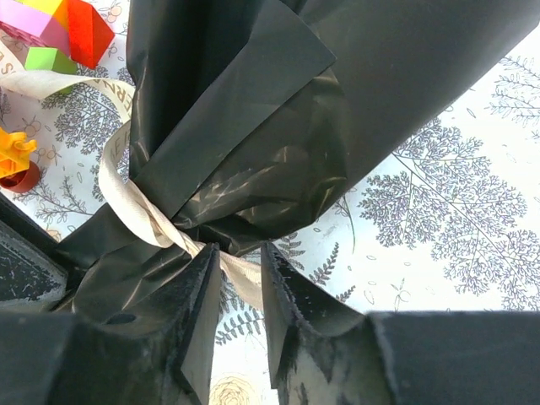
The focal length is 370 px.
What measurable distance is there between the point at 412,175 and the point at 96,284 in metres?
0.195

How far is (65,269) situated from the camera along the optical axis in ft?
0.550

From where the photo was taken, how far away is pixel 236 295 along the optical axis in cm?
23.4

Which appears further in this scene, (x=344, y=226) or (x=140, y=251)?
(x=344, y=226)

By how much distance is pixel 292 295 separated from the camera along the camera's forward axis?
0.295 ft

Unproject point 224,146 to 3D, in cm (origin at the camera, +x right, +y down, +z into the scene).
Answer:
(-1.9, -2.3, 14.9)

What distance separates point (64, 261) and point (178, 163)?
7.7cm

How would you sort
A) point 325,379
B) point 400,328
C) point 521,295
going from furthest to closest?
point 521,295 → point 325,379 → point 400,328

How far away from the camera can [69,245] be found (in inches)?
6.70

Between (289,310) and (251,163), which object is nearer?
(289,310)

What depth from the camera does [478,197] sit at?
0.767 ft

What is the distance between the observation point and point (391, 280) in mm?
228

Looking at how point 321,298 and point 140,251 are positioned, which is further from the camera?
point 140,251

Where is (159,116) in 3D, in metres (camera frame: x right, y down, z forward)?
(-0.052, -0.040, 0.168)

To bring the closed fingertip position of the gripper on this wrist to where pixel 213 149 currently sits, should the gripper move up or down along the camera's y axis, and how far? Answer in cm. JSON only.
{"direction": "up", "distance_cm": 4.2}

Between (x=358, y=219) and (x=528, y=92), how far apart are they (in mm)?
135

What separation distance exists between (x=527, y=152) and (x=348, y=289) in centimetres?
14.0

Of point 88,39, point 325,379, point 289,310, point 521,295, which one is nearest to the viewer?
point 325,379

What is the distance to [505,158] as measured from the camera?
237mm

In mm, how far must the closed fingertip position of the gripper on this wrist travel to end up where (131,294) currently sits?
54

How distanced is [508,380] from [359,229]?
20.8 cm

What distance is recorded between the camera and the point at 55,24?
26.2cm

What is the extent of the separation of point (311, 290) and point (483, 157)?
19.6cm

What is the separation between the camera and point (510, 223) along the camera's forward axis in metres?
0.229

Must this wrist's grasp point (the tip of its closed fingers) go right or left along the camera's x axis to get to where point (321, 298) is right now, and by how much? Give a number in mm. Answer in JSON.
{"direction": "right", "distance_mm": 25}

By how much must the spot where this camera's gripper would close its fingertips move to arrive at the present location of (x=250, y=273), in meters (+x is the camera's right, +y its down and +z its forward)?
(0.003, 0.013, 0.022)

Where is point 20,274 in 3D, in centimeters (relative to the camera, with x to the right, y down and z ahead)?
(-10.7, 3.1, 14.7)
